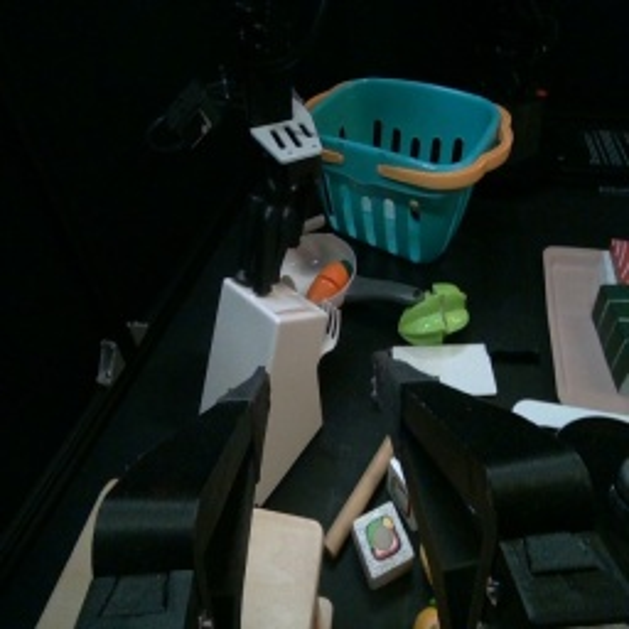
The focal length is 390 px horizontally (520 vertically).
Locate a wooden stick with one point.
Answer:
(362,497)

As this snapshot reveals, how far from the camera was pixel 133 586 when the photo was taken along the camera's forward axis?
6.8 centimetres

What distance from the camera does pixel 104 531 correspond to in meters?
0.069

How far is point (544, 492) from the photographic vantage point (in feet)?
0.234

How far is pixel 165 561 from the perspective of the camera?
6.9 cm

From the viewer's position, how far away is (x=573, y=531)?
2.81 inches

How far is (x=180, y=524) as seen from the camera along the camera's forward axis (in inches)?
2.73

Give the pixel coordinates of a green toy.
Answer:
[438,313]

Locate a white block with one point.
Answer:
(293, 379)
